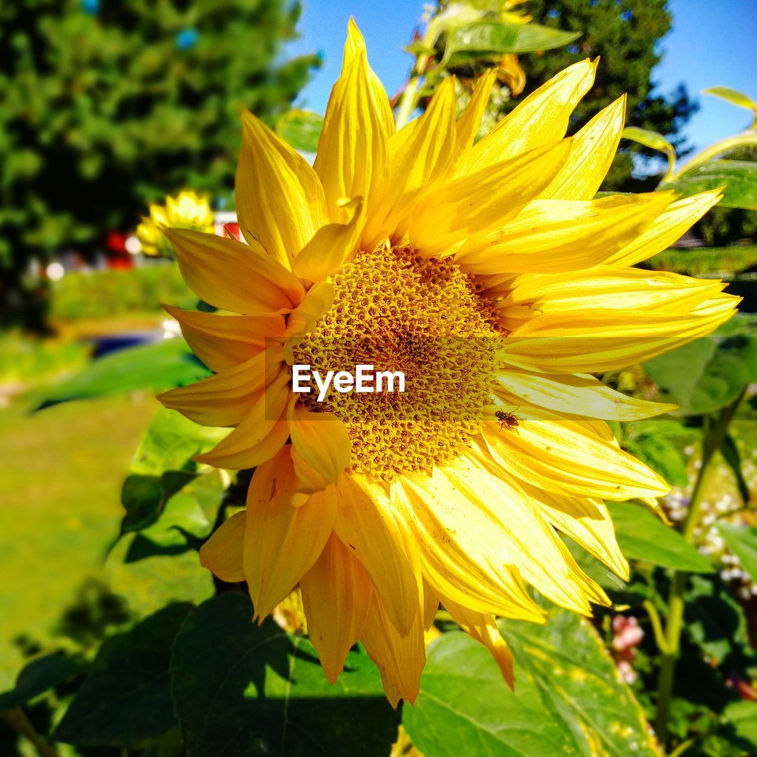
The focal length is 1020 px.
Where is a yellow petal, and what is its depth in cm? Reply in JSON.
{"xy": [608, 336], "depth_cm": 36.2}
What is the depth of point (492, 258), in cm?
36.4
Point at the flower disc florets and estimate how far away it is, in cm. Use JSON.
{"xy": [410, 343], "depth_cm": 36.4}
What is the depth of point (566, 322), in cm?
37.1
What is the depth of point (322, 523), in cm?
33.8
